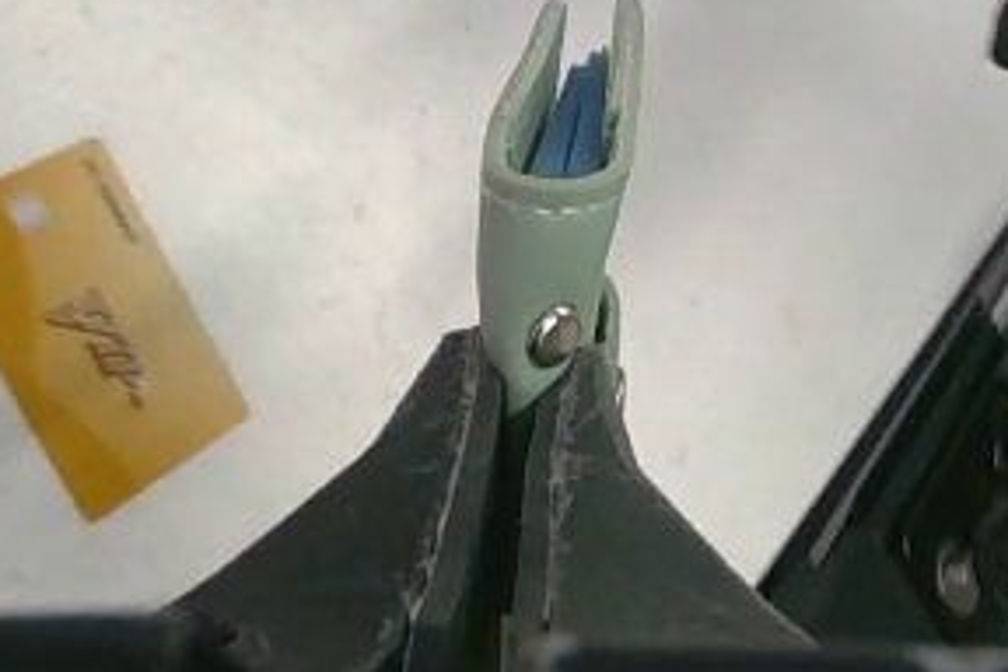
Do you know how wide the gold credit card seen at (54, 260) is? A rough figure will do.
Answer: I'd put it at 5cm.
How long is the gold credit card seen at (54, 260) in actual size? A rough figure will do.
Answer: close to 8cm
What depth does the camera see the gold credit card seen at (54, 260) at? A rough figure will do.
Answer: Estimated at 34cm.
